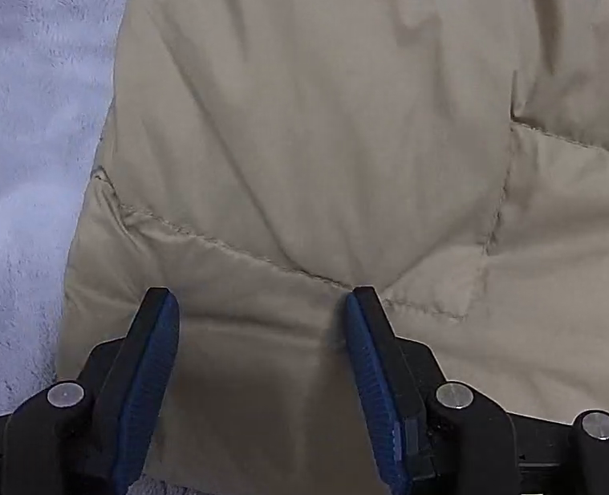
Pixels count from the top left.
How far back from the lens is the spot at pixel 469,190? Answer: 12.1 centimeters
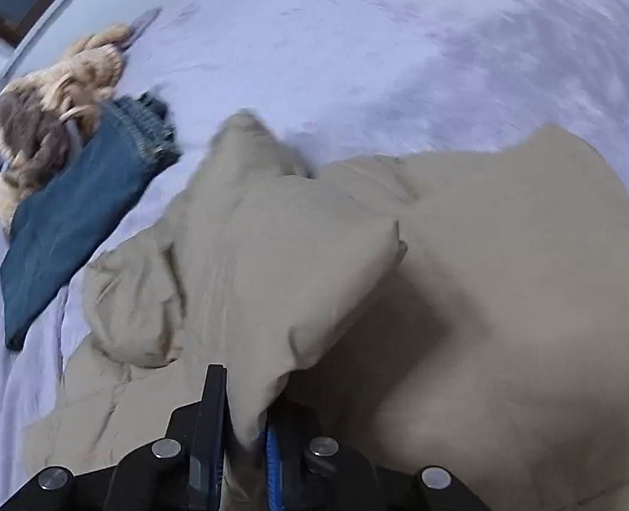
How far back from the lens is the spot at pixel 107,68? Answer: 74.8 centimeters
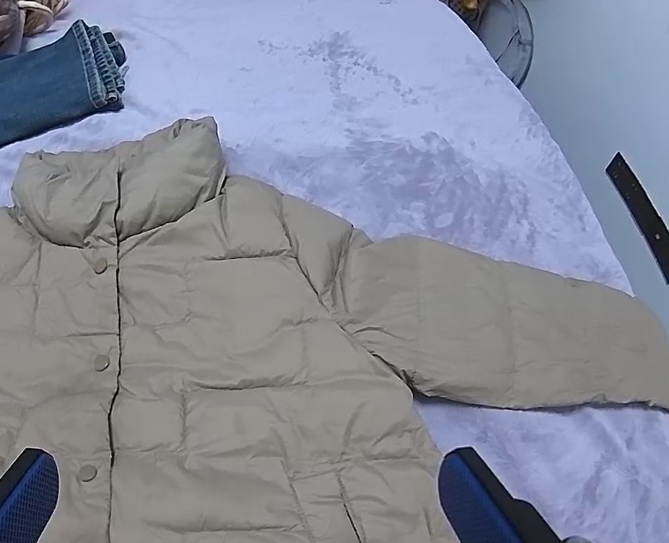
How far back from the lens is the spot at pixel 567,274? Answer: 49.6 centimeters
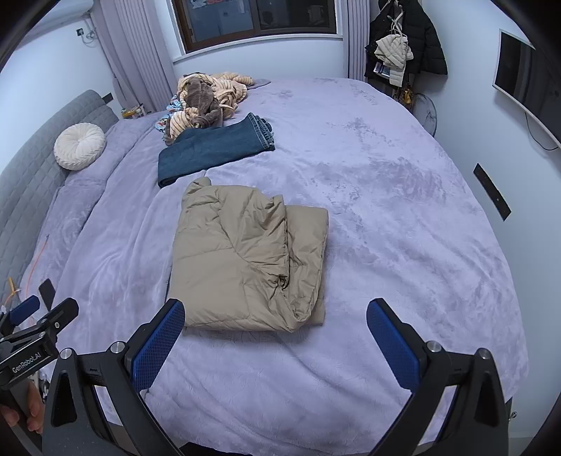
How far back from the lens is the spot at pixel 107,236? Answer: 55.6 centimeters
